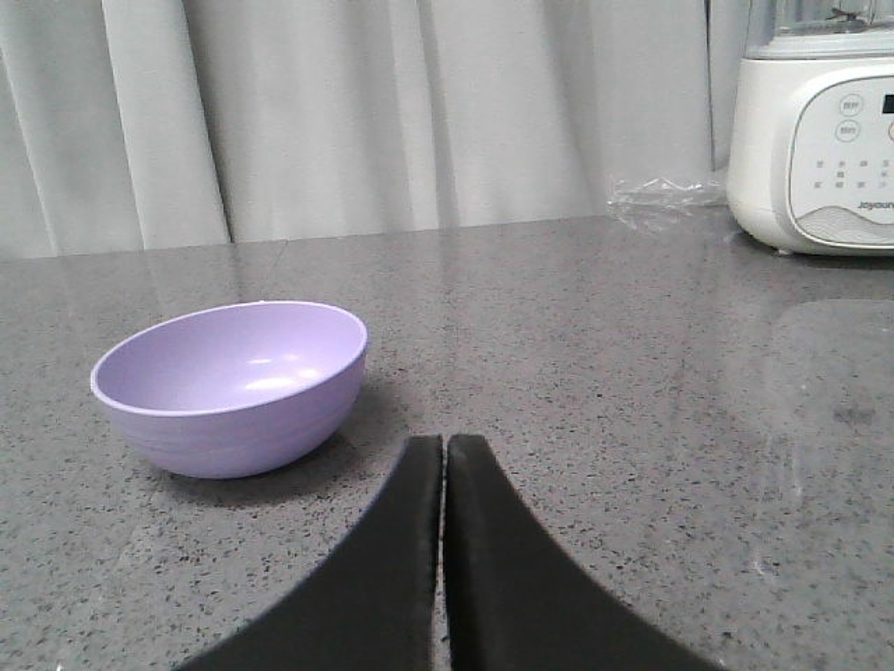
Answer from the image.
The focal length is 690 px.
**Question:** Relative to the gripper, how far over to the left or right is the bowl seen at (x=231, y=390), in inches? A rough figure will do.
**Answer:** Left by 5 inches.

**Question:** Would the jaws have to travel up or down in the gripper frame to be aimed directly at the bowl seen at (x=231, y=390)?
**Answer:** Down.

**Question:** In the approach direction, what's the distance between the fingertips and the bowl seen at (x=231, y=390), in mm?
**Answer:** About 254 millimetres.

